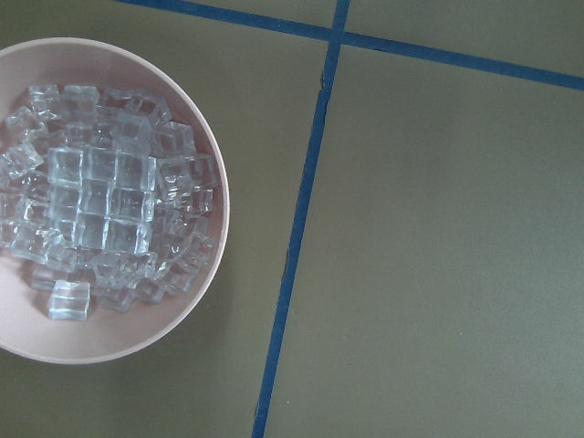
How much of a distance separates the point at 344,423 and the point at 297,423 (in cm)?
4.1

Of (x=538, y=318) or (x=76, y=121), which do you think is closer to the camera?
(x=76, y=121)

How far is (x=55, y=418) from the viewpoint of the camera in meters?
0.367

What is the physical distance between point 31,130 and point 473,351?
0.388 metres

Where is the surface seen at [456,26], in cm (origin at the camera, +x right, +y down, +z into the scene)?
(13.2, -15.5, 34.1)

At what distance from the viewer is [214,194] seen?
303 mm

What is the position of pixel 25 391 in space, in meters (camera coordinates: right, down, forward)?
(-0.234, 0.151, 0.366)

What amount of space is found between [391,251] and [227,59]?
0.682 feet

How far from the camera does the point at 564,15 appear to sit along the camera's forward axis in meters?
0.339

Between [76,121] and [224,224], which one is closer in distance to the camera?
[224,224]

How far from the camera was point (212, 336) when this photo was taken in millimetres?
360

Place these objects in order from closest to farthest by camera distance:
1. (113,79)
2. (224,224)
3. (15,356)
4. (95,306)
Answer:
(224,224) → (113,79) → (95,306) → (15,356)

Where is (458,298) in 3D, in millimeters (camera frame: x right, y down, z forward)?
(139, 68, 355)

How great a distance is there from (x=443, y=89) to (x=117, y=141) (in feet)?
0.840

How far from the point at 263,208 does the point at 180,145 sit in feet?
0.288

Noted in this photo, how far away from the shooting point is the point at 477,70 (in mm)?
342

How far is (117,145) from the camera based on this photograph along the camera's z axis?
0.296m

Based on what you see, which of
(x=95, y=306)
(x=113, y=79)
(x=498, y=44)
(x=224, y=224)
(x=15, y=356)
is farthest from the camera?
(x=15, y=356)

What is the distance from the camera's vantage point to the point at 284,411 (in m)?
0.364

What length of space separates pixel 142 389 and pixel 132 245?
0.145m

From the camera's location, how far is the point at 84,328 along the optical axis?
11.92 inches

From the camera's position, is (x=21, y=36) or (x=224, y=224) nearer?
(x=224, y=224)

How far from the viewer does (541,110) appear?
344 mm
